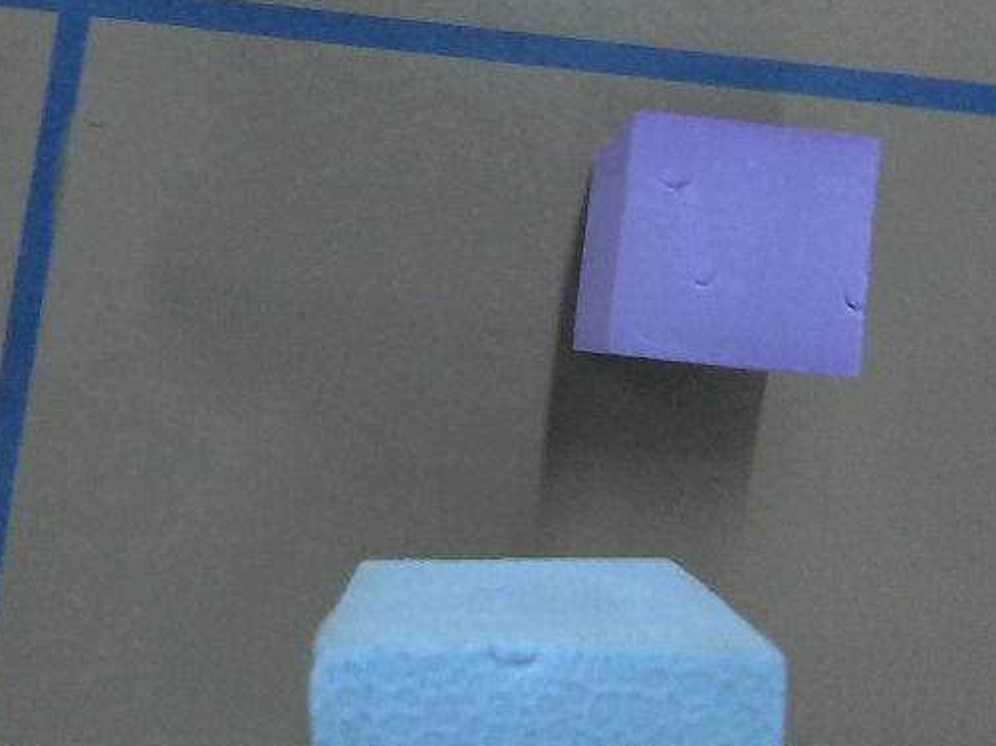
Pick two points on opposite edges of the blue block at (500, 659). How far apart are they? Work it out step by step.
Actual size ≈ 6.1 cm
Edge pixels: (316, 659), (782, 659)
Apparent size = 782 − 316 = 466 px
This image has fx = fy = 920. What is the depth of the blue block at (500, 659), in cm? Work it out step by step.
Distance from the camera = focal length × actual size / apparent size = 920 × 6.1 / 466 = 12.0 cm
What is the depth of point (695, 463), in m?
0.276
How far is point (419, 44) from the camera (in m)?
0.283
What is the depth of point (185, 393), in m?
0.275
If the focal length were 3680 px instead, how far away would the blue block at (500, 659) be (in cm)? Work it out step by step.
Distance from the camera = focal length × actual size / apparent size = 3680 × 6.1 / 466 = 48.2 cm
